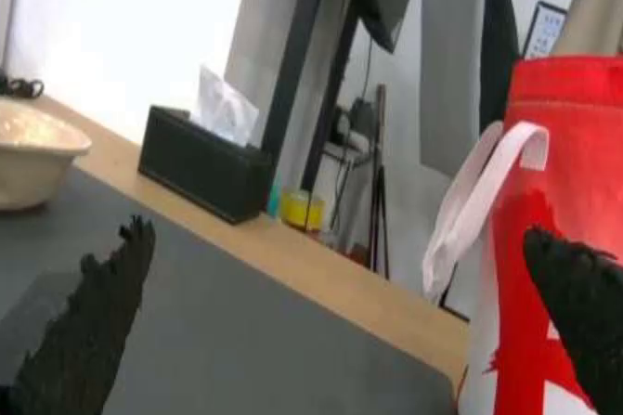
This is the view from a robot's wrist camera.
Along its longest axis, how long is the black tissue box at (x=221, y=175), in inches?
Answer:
9.3 in
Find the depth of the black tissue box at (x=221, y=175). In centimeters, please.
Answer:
75.8 cm
